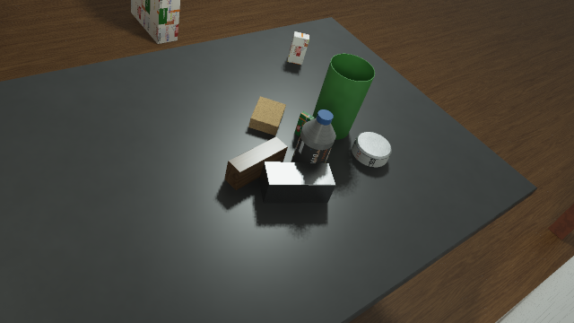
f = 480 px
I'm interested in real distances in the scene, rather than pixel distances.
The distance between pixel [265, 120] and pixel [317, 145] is 0.18 metres.
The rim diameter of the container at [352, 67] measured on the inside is 0.10 metres.
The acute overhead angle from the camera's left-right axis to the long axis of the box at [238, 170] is 45 degrees.
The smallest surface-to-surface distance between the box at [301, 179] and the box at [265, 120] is 0.13 metres.
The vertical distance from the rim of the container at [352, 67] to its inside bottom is 0.16 metres.
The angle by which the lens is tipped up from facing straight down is 46 degrees.
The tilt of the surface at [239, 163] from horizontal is 1 degree.
